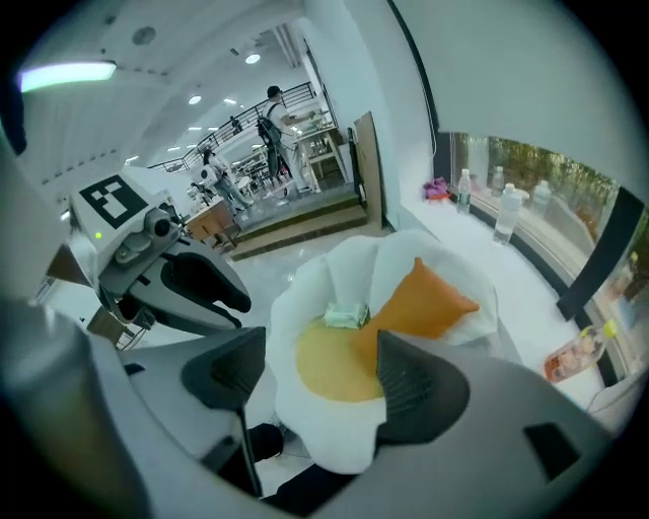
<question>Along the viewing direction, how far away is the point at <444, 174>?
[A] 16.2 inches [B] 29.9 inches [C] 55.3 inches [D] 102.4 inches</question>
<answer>[B]</answer>
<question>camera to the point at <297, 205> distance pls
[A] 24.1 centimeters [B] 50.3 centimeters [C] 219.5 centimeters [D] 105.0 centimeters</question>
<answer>[C]</answer>
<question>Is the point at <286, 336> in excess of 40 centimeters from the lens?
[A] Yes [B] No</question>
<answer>[A]</answer>
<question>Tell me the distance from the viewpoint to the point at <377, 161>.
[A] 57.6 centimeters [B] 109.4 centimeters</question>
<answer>[B]</answer>
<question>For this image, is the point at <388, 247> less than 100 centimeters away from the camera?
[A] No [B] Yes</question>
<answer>[B]</answer>
